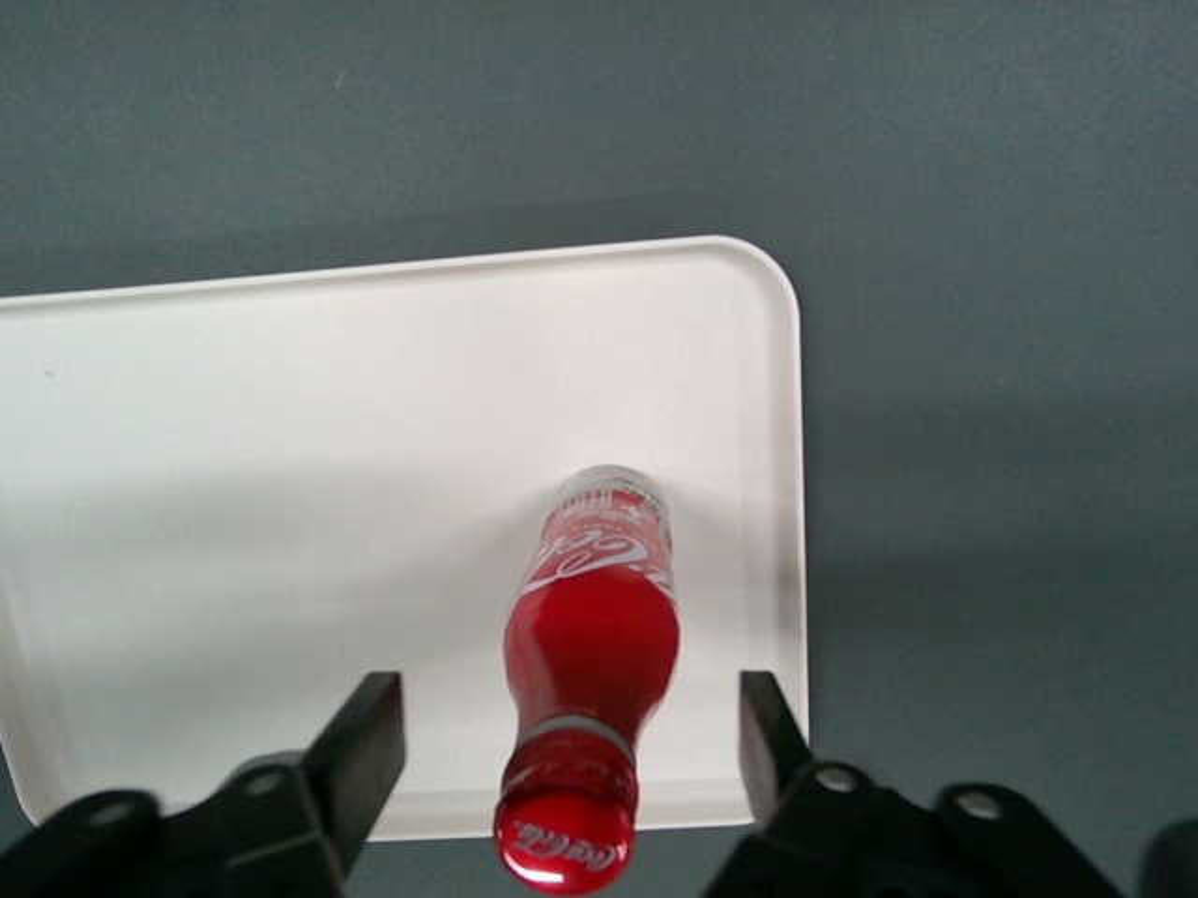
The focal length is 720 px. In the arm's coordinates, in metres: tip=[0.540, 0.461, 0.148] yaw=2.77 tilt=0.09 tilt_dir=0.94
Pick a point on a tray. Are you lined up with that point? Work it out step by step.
Tray: pixel (283, 470)
Going straight down, the gripper lands at: (572, 636)
Gap right in the picture ≈ -0.137 m
Gap up in the picture ≈ 0.013 m
Picture right, in the arm's axes = (cos(yaw), sin(yaw)) = (cos(2.77), sin(2.77)) = (-0.932, 0.363)
Picture up, in the arm's axes = (-sin(yaw), cos(yaw)) = (-0.363, -0.932)
Move = gap right · picture right + gap up · picture up = -0.137 · (-0.932, 0.363) + 0.013 · (-0.363, -0.932) = (0.123, -0.062) m
New position = tip + move = (0.540, 0.461) + (0.123, -0.062) = (0.663, 0.399) m
Length of the move = √(0.123² + (-0.062)²) = 0.138 m
Lined up (within 0.02 m)? 0.138 ≥ 0.02, so no
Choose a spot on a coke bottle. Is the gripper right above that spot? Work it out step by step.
Coke bottle: pixel (590, 655)
Going straight down, the gripper lands at: (572, 636)
Gap right in the picture ≈ 0.004 m
Gap up in the picture ≈ -0.003 m
Picture right, in the arm's axes = (cos(yaw), sin(yaw)) = (cos(2.77), sin(2.77)) = (-0.932, 0.363)
Picture up, in the arm's axes = (-sin(yaw), cos(yaw)) = (-0.363, -0.932)
Move = gap right · picture right + gap up · picture up = 0.004 · (-0.932, 0.363) + (-0.003) · (-0.363, -0.932) = (-0.003, 0.004) m
New position = tip + move = (0.540, 0.461) + (-0.003, 0.004) = (0.537, 0.465) m
Length of the move = √((-0.003)² + 0.004²) = 0.005 m
Lined up (within 0.02 m)? 0.005 < 0.02, so yes
